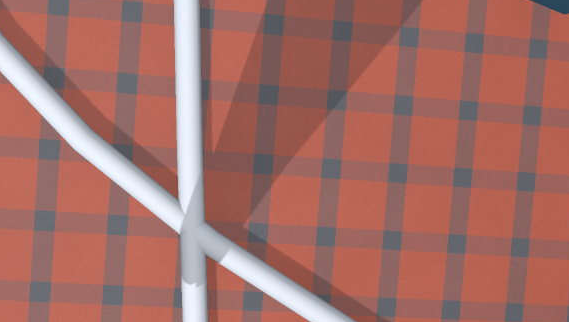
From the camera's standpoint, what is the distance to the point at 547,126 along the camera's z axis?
0.481 feet

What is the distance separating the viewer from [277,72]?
5.35 inches

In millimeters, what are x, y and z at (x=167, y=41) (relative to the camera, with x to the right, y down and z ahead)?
(-26, -26, 132)

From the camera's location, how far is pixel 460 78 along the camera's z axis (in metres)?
0.142

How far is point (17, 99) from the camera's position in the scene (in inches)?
5.04

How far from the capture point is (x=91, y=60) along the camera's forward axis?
130mm

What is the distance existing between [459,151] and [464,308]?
0.037 m

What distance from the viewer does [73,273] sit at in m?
0.133

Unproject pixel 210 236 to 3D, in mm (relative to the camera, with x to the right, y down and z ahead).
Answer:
(-16, 16, 131)

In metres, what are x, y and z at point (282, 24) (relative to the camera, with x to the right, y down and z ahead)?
(0.000, -0.031, 0.135)

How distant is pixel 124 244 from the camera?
0.439 feet

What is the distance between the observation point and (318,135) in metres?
0.138

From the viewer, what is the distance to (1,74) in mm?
127
